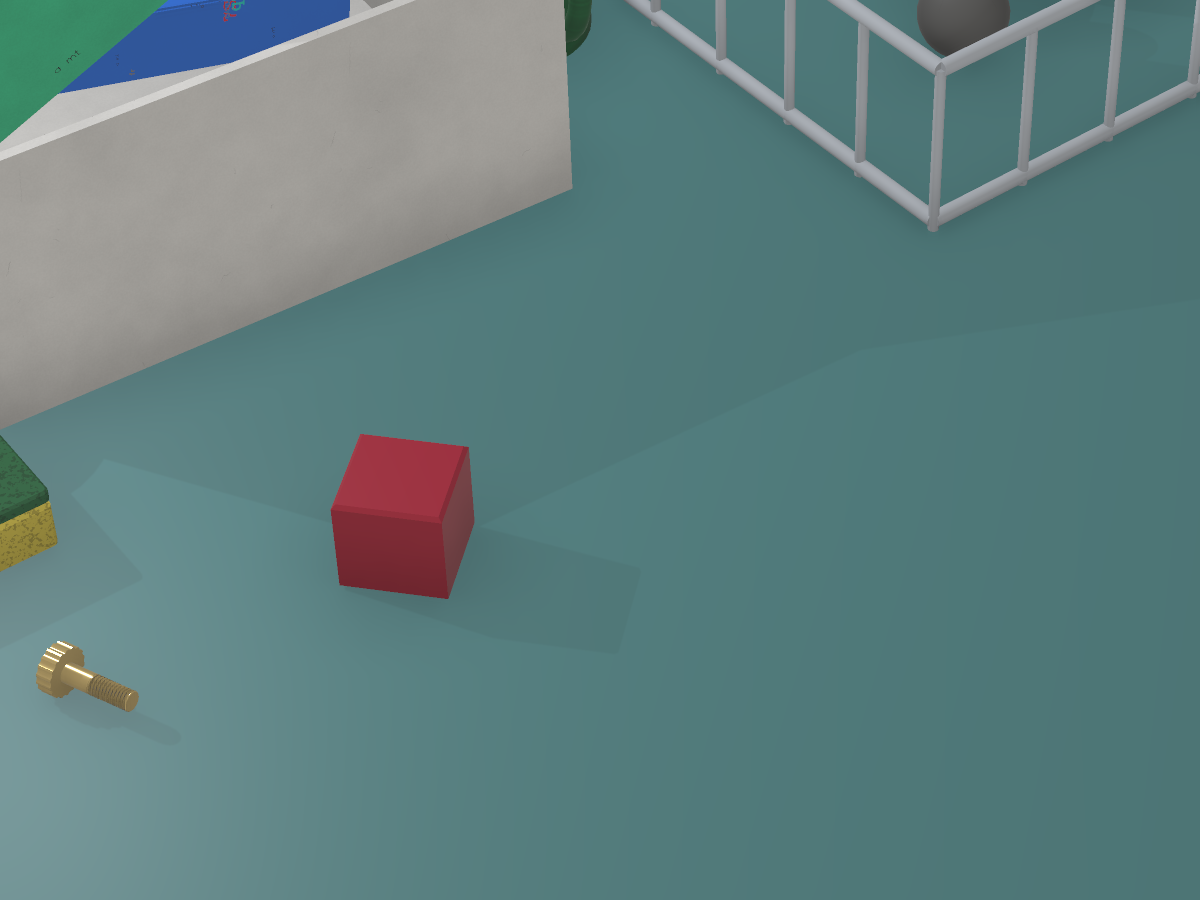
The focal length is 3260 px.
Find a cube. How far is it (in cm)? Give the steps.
Pixel: (403, 516)
Edge pixels: (393, 591), (412, 440)
Apparent size = √((412 − 393)² + (591 − 440)²) = 152 px
Actual size ≈ 5.5 cm
Distance from the camera = focal length × actual size ÷ apparent size = 3260 × 5.5 ÷ 152 = 118.0 cm
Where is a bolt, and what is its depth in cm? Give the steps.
Pixel: (72, 674)
Edge pixels: (41, 661), (136, 703)
Apparent size = √((136 − 41)² + (703 − 661)²) = 104 px
Actual size ≈ 3.7 cm
Distance from the camera = focal length × actual size ÷ apparent size = 3260 × 3.7 ÷ 104 = 116.0 cm
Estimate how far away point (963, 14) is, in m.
1.379
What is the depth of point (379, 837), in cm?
109.1
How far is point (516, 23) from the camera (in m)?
1.278
